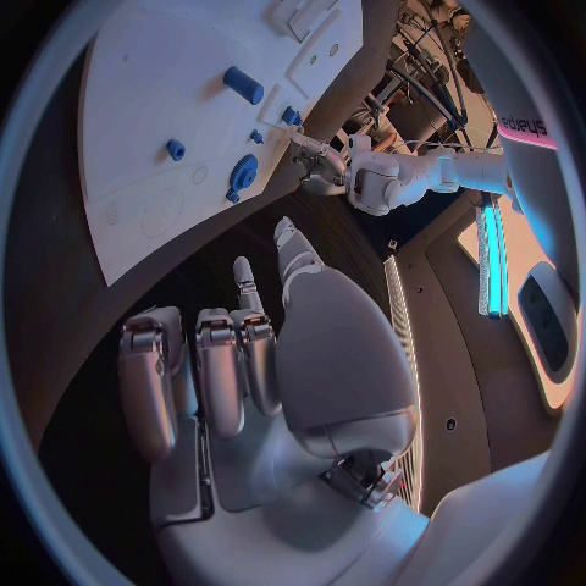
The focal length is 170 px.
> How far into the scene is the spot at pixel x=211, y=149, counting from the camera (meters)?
Roughly 0.157 m
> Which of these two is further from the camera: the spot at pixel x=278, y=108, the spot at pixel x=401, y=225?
The spot at pixel x=401, y=225
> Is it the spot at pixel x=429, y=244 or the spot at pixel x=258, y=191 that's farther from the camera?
The spot at pixel x=429, y=244
